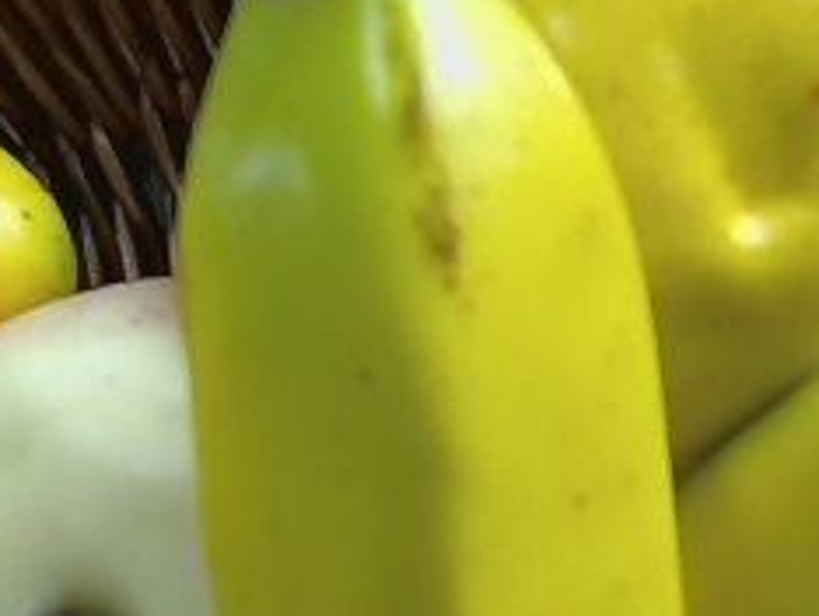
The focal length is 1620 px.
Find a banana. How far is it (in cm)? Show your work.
Location: (442, 537)
Edges: (208, 537), (669, 497)
Size in the image = sqrt((669 - 208)**2 + (537 - 497)**2) = 463 px
Physical size ~ 3.4 cm
Depth = focal length * physical size / size in the image = 1620 * 3.4 / 463 = 11.9 cm
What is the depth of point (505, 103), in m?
0.11
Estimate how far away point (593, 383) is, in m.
0.12
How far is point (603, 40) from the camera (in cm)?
14.6
